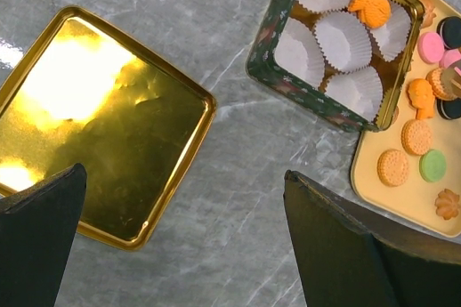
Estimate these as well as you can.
- Nudging the round brown cookie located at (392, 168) sideways with fingers on its right side in the camera's view: toward the gripper or away from the gripper?
- toward the gripper
- Which direction, right or left, would you tug the tray located at (90, 97) to get it nearer the middle of the image?
- right
- Judging by the camera image, is 'the gripper is not to the right of the round brown cookie' false or true?
- true
- If someone blew on the tray located at (90, 97) from the side facing the middle of the photo, which way would it drift in the image, left or right?
- left
